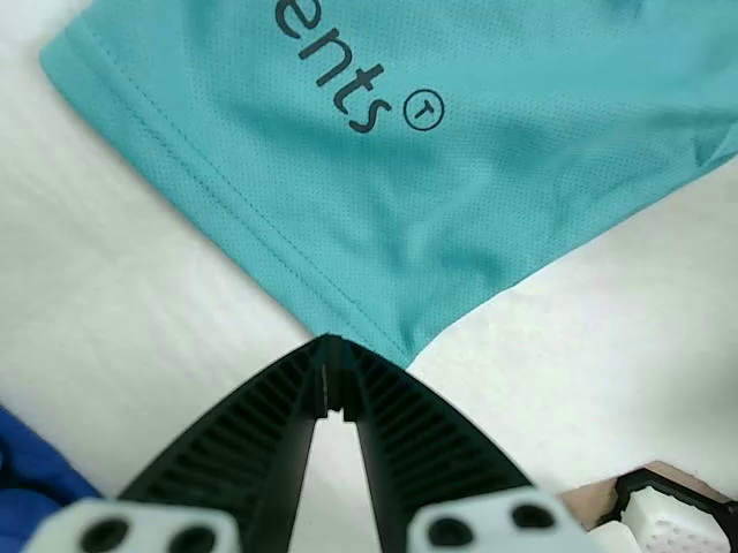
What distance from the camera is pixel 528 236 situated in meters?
0.185

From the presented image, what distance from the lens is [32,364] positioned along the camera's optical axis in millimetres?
205

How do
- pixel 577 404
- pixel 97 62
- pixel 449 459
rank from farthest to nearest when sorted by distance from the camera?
pixel 577 404, pixel 97 62, pixel 449 459

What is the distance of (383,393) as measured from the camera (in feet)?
0.356

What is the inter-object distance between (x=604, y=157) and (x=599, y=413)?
0.395 ft

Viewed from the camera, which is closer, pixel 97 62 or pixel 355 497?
pixel 97 62

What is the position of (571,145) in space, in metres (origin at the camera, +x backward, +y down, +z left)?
(-0.171, -0.043, -0.066)

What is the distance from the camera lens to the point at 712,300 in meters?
0.208

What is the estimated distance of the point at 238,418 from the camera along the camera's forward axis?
9.9 cm

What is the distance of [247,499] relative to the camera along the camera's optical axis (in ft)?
0.266

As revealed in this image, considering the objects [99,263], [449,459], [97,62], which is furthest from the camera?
[99,263]

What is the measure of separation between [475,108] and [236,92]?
0.074 m

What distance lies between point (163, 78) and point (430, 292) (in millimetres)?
114

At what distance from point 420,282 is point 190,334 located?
0.091 meters

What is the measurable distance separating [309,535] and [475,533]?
21.9 cm

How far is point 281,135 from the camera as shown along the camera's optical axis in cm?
16.7

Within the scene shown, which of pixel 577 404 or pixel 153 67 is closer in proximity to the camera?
pixel 153 67

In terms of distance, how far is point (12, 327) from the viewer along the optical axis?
0.645 ft

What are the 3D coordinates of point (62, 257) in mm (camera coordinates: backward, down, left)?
(-184, -7, 108)

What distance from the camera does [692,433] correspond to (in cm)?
24.4

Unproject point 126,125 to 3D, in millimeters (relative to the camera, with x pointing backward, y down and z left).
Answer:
(-163, -48, 76)

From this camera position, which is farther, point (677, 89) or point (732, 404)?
point (732, 404)

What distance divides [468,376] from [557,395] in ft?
0.138
